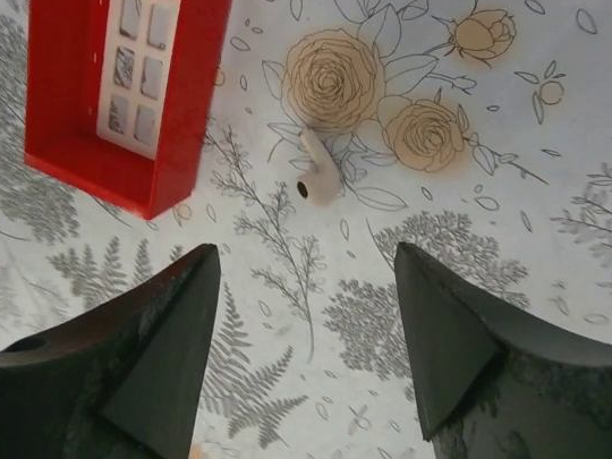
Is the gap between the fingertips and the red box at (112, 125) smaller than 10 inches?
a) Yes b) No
a
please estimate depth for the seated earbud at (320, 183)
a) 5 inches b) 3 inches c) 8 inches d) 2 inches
c
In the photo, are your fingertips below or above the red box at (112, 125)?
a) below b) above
a
